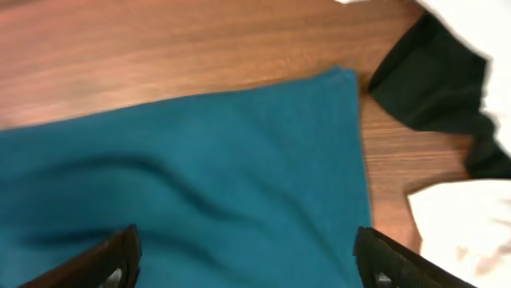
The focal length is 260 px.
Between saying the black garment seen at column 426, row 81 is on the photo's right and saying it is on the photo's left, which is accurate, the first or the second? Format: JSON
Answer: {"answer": "the first"}
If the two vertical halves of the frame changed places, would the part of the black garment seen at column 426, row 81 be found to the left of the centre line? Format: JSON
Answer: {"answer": "yes"}
